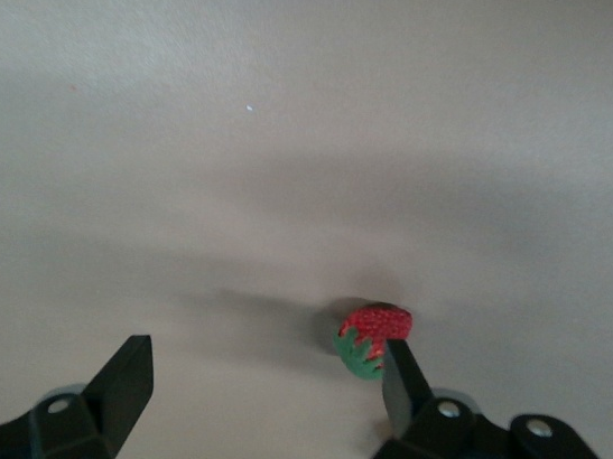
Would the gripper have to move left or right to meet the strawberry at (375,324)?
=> right
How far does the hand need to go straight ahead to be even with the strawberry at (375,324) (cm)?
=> 3.7 cm
